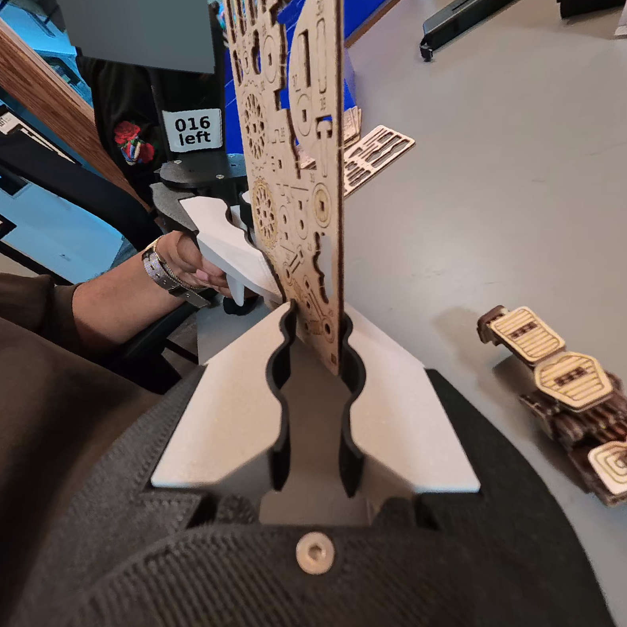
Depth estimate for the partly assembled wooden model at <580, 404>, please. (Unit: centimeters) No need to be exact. 10
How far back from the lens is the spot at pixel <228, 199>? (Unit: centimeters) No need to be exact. 23
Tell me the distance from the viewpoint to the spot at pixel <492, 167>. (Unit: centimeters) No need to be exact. 24
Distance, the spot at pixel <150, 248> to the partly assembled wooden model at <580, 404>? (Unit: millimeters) 331
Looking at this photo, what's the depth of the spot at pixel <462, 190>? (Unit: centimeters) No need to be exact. 25
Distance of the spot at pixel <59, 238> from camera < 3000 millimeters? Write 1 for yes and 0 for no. 0
